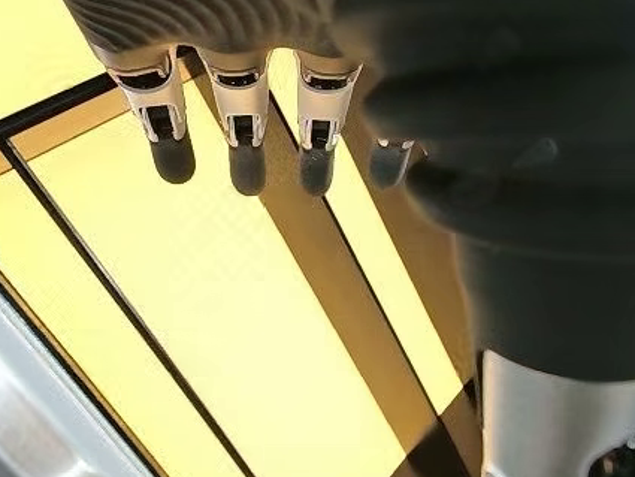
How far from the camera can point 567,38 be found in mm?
52

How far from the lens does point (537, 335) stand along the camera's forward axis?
0.067m

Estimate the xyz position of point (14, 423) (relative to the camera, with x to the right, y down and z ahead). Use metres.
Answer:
(-0.180, 0.110, 0.255)

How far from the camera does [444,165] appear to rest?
0.216 ft

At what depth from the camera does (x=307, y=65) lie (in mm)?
143

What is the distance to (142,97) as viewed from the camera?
13.0 cm

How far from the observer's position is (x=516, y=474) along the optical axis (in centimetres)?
7.9

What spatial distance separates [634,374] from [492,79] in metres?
0.043

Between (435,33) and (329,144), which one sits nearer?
(435,33)

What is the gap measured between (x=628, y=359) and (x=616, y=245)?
1.7 centimetres

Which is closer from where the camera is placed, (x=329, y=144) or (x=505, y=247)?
(x=505, y=247)

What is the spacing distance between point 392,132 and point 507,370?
0.039m

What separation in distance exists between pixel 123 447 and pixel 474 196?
313 millimetres

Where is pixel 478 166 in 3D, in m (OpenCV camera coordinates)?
(0.020, -0.009, 0.062)

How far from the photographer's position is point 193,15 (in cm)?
8.0

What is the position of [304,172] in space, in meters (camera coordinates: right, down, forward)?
(-0.006, -0.025, 0.185)

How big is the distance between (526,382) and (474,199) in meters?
0.029

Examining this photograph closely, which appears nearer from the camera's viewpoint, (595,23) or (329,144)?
(595,23)

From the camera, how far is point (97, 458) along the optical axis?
281 millimetres

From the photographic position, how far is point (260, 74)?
0.465 ft
